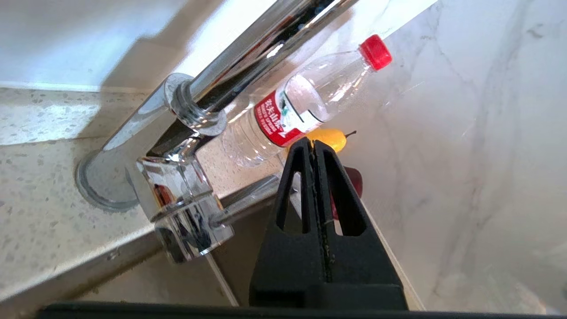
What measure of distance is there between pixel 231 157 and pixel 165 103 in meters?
0.185

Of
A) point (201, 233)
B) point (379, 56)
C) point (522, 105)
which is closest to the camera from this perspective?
point (201, 233)

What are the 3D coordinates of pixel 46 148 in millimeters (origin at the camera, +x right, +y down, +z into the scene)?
(-162, -8, 193)

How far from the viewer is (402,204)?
47.4cm

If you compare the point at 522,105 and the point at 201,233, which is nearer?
the point at 201,233

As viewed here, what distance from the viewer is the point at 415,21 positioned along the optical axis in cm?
41.7

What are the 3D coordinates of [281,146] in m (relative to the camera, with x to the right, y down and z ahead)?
(-0.003, -0.016, 0.327)

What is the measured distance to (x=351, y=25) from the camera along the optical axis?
1.085ft

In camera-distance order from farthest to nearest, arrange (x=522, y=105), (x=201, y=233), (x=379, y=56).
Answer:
(x=522, y=105) > (x=379, y=56) > (x=201, y=233)

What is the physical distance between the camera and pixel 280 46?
13.8 cm

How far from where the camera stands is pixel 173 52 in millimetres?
210

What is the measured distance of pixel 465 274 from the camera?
1.476 ft

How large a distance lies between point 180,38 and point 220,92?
0.257ft

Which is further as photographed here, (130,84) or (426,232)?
(426,232)

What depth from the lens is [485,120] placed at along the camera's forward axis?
1.313ft

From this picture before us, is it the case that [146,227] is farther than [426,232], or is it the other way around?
[426,232]

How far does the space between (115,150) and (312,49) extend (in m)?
0.241

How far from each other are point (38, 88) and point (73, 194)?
0.070 metres

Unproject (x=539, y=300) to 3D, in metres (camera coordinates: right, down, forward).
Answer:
(0.376, 0.205, 0.412)

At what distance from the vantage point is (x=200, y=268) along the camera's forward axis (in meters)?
0.491

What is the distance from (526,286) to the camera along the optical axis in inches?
16.38

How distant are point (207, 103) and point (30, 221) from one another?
127 millimetres

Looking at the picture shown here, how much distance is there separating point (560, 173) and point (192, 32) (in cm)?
47.9
